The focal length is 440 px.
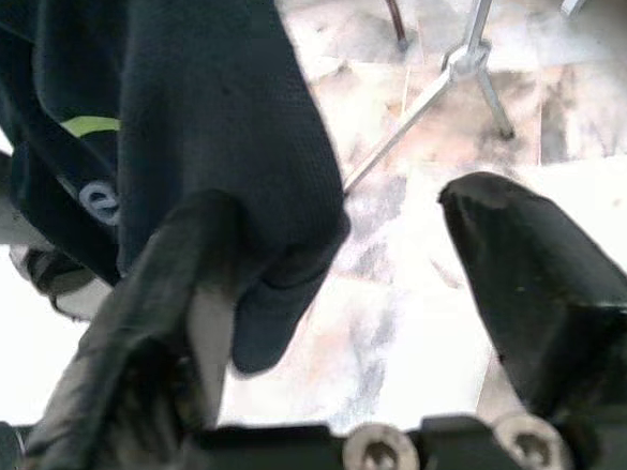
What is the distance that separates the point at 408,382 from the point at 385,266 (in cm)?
23.2

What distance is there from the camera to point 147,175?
0.364ft

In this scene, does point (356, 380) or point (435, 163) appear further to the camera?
point (435, 163)

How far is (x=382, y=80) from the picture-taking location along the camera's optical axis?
110.9 centimetres

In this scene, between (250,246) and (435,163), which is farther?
(435,163)

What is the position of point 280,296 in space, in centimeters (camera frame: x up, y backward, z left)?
(-1.6, -11.2, 0.8)

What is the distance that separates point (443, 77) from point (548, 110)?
468 millimetres

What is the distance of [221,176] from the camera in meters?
0.09

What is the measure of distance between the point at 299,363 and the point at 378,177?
446mm

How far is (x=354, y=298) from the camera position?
34.48 inches

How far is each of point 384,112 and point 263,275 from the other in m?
1.03

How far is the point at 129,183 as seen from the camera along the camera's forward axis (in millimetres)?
115

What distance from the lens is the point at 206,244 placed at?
0.234 feet

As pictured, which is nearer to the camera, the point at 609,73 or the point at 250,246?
the point at 250,246

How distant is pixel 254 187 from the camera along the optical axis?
8.5 cm

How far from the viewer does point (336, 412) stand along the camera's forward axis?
0.79 m

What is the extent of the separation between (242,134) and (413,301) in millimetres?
830

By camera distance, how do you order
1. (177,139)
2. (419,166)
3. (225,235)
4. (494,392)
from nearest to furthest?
(225,235) < (177,139) < (494,392) < (419,166)

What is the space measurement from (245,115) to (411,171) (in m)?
0.95

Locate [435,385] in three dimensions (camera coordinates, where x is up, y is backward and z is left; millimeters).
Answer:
(-280, -807, -227)

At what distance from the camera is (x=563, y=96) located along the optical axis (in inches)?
43.08

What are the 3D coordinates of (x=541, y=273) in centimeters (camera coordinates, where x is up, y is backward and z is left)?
(-0.6, -6.3, -3.3)

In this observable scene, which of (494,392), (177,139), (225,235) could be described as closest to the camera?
(225,235)
